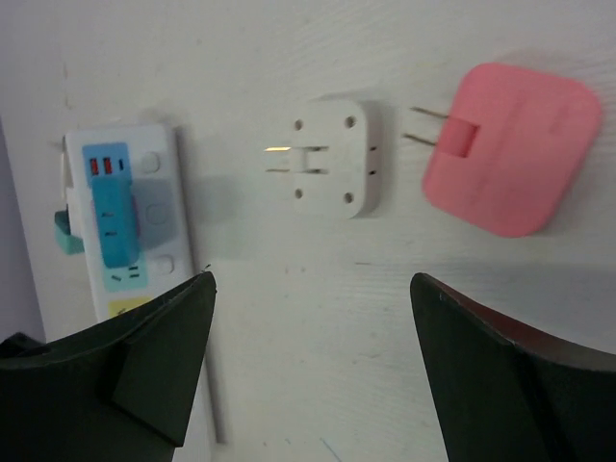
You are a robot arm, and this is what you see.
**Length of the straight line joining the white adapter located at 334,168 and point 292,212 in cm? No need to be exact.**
6

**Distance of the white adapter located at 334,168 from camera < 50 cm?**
Yes.

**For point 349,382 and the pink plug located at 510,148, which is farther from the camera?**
point 349,382

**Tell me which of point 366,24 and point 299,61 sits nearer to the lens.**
point 366,24

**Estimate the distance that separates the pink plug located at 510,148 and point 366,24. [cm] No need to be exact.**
10

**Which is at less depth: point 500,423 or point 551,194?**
point 500,423

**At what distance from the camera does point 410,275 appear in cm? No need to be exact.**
21

